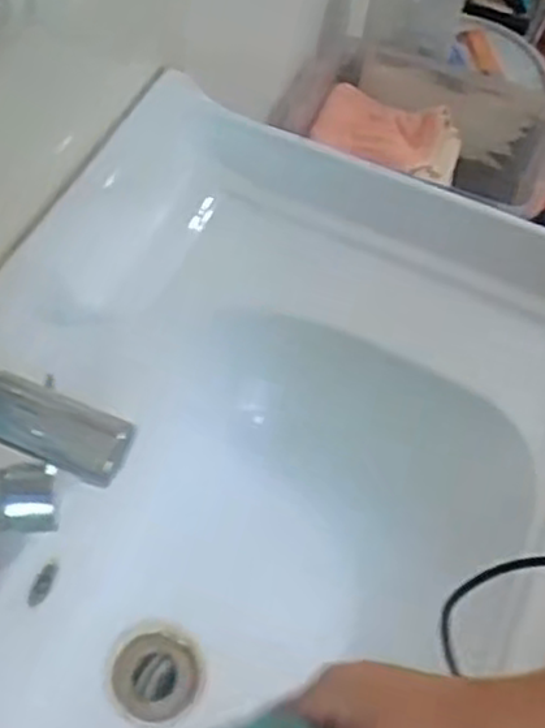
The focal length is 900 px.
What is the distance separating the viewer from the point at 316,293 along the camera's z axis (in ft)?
2.41

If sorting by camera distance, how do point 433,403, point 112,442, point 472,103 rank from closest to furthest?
point 112,442 → point 433,403 → point 472,103

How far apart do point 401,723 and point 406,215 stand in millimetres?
465

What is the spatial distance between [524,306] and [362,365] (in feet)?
0.43

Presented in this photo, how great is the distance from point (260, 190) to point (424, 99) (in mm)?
507

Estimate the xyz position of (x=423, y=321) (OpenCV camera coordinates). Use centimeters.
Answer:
(11.7, -3.5, 71.8)

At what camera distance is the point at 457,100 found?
3.644 feet

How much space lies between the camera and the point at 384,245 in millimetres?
730

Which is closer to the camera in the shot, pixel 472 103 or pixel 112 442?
pixel 112 442

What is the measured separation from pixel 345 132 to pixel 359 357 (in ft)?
1.62

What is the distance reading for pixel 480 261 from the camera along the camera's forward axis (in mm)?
714

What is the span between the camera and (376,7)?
1158 millimetres

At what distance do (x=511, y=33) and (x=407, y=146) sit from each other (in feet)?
1.18

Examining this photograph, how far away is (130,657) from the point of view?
0.68 m

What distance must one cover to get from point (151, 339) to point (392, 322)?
19.1 centimetres

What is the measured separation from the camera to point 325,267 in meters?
0.74

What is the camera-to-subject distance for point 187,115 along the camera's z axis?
28.22 inches

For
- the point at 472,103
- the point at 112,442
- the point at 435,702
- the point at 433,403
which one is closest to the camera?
the point at 435,702

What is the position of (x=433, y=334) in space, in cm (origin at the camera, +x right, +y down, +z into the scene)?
(12.5, -2.5, 71.5)

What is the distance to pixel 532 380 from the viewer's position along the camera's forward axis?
0.69 meters

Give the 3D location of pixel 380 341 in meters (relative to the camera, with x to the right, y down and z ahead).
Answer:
(0.083, -0.018, 0.711)

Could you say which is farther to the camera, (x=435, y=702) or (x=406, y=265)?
(x=406, y=265)

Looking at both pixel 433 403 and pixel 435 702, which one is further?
pixel 433 403
